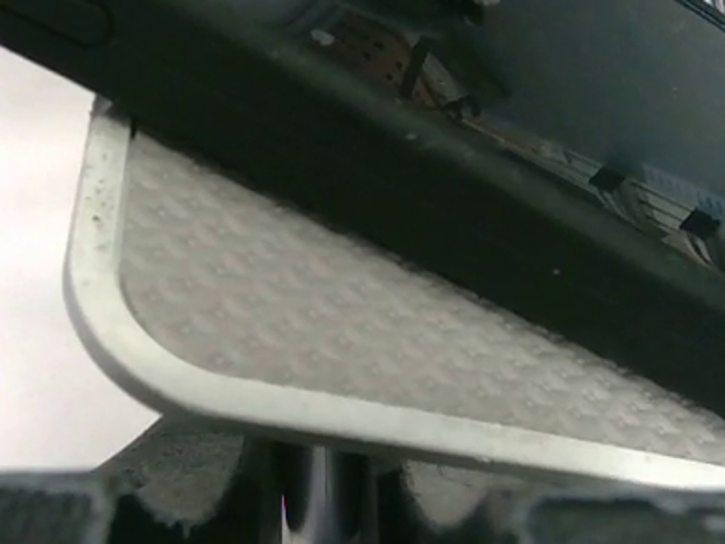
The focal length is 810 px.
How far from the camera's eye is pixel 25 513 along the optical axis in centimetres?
3.3

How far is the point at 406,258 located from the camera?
0.232ft

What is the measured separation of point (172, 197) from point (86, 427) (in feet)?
1.087

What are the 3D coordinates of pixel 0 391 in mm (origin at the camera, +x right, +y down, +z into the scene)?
(-168, 55, 372)

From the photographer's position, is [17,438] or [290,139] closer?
[290,139]

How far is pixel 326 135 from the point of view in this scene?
0.214 ft

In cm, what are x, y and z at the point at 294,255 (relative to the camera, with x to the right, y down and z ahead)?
(-0.6, -0.2, 6.9)

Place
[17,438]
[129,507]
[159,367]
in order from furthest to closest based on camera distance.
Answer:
[17,438]
[159,367]
[129,507]

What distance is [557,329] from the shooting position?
0.072m

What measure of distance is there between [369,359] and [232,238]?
0.015 meters

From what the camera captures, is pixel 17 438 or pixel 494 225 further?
pixel 17 438

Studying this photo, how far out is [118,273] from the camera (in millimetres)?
61

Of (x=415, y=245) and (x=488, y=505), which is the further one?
(x=415, y=245)

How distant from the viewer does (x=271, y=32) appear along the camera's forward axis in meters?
0.063

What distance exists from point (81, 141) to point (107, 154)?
13.65 inches

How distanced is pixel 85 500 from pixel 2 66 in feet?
1.357

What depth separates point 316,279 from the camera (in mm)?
68

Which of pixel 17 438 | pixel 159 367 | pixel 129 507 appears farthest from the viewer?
pixel 17 438

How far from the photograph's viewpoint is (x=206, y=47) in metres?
0.061

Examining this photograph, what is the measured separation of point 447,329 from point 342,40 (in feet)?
0.086

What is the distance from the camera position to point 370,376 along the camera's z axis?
6.5cm

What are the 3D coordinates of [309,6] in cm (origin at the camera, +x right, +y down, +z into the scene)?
(-0.5, -2.3, 6.7)
